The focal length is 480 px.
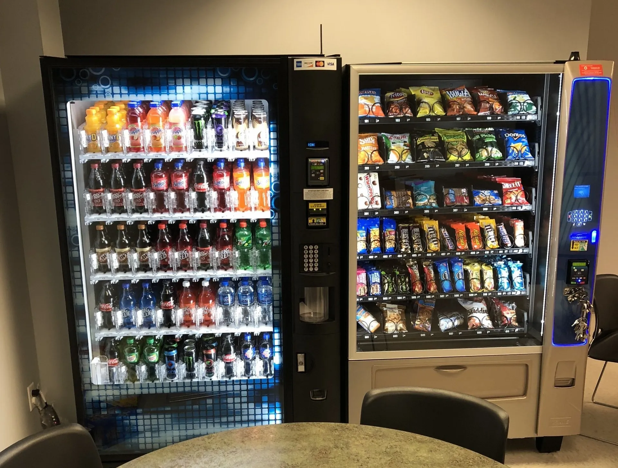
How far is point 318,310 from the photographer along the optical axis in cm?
253

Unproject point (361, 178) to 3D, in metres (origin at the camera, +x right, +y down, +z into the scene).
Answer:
(0.28, -0.30, 2.57)

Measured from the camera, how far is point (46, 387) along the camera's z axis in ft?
9.20

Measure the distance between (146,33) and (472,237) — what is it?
2231mm

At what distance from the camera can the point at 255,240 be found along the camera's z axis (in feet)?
8.62

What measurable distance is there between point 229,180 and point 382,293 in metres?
1.05

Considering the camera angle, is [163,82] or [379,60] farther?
[379,60]

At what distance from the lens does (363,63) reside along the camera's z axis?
8.07 feet

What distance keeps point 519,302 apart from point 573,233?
597 millimetres

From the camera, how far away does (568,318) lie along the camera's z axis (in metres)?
2.52

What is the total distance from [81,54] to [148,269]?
1.36 metres

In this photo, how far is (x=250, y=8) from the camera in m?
2.85

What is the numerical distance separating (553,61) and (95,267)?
255 cm

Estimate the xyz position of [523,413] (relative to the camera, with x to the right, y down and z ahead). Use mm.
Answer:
(1181, 986, 2637)

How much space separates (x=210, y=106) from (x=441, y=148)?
1258 millimetres

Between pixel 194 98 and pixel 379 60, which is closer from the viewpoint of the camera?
pixel 194 98

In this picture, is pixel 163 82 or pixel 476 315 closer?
pixel 163 82

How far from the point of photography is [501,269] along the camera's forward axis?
2.72m

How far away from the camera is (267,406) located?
271 cm

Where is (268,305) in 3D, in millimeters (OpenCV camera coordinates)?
(-222, 397, 2656)

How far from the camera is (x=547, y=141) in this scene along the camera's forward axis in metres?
2.48
